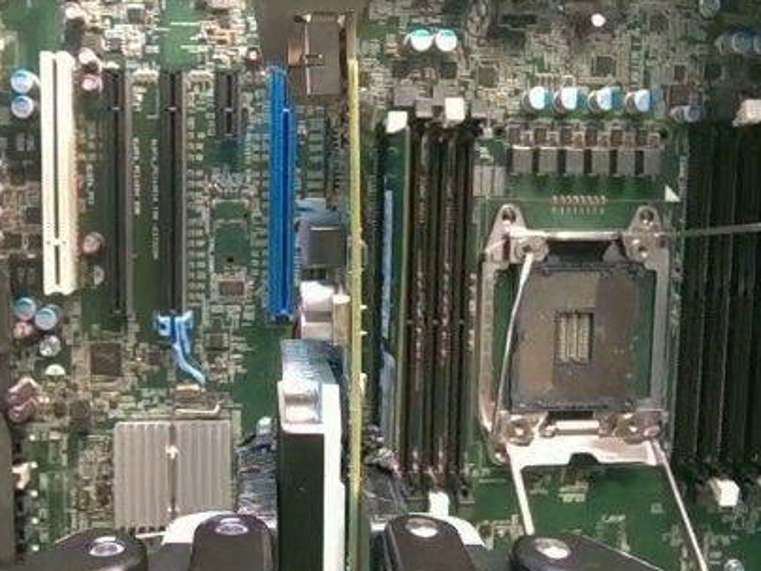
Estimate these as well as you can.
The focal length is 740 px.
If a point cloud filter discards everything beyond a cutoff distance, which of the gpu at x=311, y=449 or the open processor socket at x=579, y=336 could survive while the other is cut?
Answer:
the gpu
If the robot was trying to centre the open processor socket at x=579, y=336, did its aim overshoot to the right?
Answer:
no
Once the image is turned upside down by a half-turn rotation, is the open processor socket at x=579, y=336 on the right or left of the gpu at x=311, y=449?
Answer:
left
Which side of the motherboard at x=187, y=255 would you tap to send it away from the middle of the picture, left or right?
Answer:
right
